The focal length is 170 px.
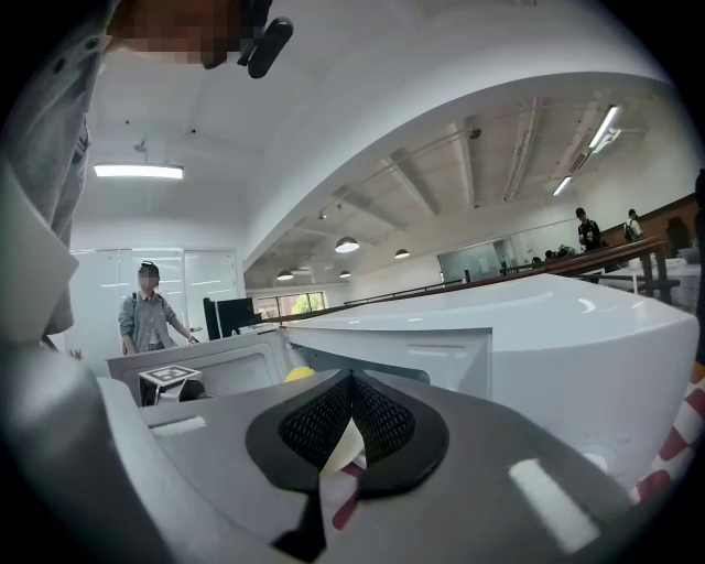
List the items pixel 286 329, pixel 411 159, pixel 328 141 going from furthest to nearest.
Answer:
1. pixel 411 159
2. pixel 328 141
3. pixel 286 329

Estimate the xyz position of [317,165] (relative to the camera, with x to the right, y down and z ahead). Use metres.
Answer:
(-0.345, -1.164, 1.417)

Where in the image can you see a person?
[149, 314]

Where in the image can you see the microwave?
[530,331]

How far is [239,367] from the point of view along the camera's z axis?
0.254 meters

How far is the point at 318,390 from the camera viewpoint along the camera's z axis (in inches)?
3.08

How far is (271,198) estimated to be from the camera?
2033 mm

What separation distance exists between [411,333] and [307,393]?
0.255 ft

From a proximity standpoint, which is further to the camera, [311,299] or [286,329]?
[311,299]

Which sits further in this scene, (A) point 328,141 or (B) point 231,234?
(B) point 231,234

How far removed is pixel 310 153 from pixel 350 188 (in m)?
1.800

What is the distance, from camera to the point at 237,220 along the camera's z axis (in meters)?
2.754

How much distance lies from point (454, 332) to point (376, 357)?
2.90 inches

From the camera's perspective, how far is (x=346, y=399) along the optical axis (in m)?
0.094

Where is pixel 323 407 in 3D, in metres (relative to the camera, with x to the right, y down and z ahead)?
(-0.015, 0.064, 0.075)

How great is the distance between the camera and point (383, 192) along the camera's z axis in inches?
139.58

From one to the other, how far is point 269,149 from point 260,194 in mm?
742

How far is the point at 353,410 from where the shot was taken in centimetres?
9.6

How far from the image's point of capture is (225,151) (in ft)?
5.540
